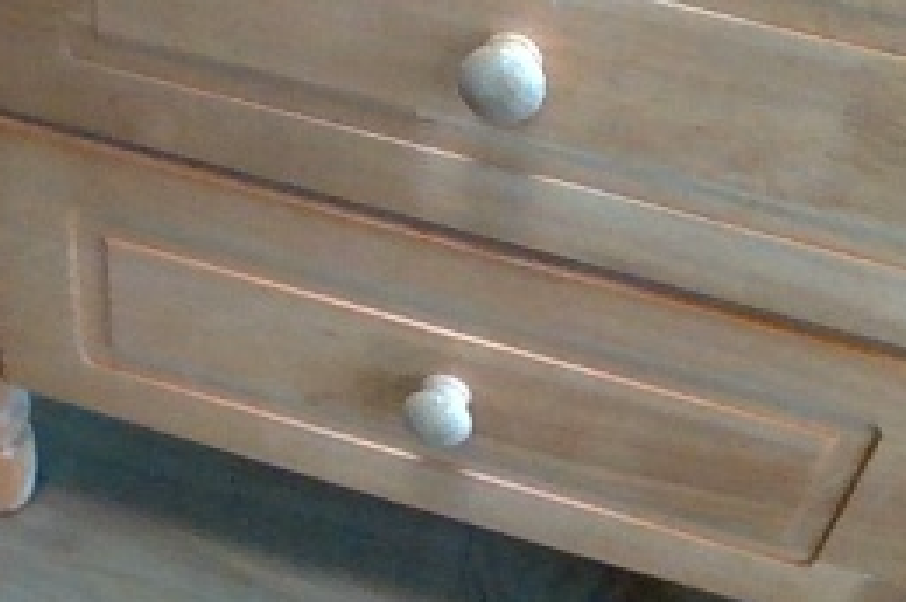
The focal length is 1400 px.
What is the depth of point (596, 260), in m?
0.452
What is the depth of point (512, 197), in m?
0.446
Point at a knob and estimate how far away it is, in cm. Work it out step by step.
Pixel: (505, 75)
Endpoints: (501, 33), (501, 124)
Size in pixels = 124 − 33 = 91 px
Real size ≈ 2.6 cm
Distance = focal length × real size ÷ size in pixels = 1400 × 2.6 ÷ 91 = 40.0 cm
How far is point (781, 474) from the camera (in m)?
0.492
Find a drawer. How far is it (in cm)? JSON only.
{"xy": [862, 117], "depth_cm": 39.2}
